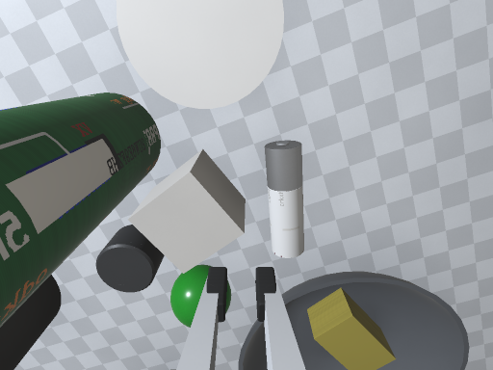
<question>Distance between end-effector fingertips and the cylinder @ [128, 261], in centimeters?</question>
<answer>My estimate: 9.4 centimeters.</answer>
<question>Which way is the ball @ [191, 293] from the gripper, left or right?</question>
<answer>Easy: left.</answer>
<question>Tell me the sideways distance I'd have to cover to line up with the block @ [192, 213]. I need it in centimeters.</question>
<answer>Something like 2.5 centimeters left.</answer>
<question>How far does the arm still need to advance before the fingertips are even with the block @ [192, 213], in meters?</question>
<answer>0.038 meters.</answer>
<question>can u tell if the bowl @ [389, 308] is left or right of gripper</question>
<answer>Easy: right.</answer>
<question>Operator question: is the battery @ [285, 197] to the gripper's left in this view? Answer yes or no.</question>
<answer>No.</answer>
